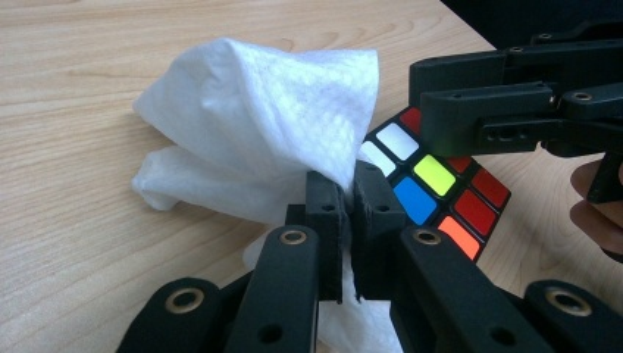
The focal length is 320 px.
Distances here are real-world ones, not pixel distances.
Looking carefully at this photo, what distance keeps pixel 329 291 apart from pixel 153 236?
3.37 inches

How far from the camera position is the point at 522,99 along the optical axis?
10.5cm

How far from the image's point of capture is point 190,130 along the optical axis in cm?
10.1

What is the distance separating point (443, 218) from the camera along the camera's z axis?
0.10 m

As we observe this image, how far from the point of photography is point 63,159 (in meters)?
0.13

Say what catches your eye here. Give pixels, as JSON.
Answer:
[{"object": "white wipe", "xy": [265, 116]}]

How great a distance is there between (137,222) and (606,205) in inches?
7.91

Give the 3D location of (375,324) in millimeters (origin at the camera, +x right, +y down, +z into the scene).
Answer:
(17, 40, 86)

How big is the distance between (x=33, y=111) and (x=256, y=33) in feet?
0.46

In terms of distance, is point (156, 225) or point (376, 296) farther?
point (156, 225)

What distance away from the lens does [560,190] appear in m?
0.25

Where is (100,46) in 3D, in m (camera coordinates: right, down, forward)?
(-0.113, -0.070, 0.170)

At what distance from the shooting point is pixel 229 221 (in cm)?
14.1

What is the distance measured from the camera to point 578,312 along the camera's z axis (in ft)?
0.17

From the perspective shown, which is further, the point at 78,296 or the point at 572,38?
the point at 572,38

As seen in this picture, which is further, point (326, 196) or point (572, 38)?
point (572, 38)

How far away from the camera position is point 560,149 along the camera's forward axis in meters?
0.11

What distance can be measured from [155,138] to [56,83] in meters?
0.05
